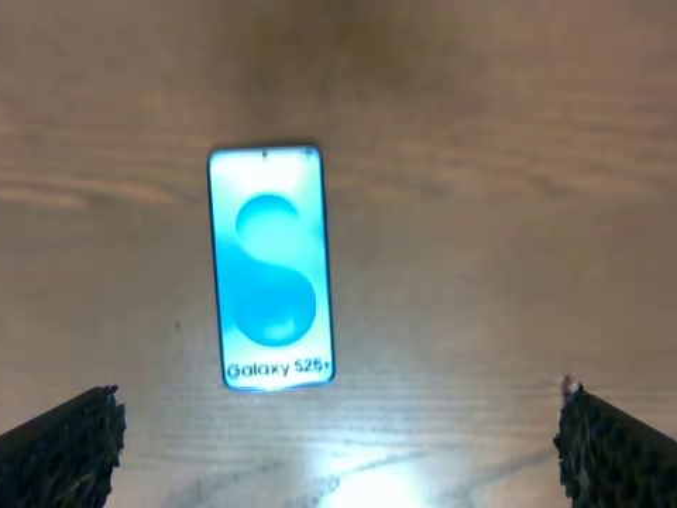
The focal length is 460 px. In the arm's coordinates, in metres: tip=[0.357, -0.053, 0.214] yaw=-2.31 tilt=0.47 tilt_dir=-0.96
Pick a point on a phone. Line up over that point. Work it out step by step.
Phone: pixel (267, 189)
Where the gripper would land: (308, 304)
Offset right in the image ≈ -0.027 m
Offset up in the image ≈ 0.076 m
Image right, in the arm's axes = (cos(yaw), sin(yaw)) = (cos(-2.31), sin(-2.31)) = (-0.674, -0.739)
Image up, in the arm's axes = (-sin(yaw), cos(yaw)) = (0.739, -0.674)
Move = offset right * image right + offset up * image up = -0.027 * (-0.674, -0.739) + 0.076 * (0.739, -0.674) = (0.074, -0.031) m
Goal = tip + move = (0.357, -0.053) + (0.074, -0.031) = (0.431, -0.084) m
Length of the move = sqrt(0.074^2 + (-0.031)^2) = 0.080 m
Already lined up (within 0.02 m)? 0.080 >= 0.02, so no
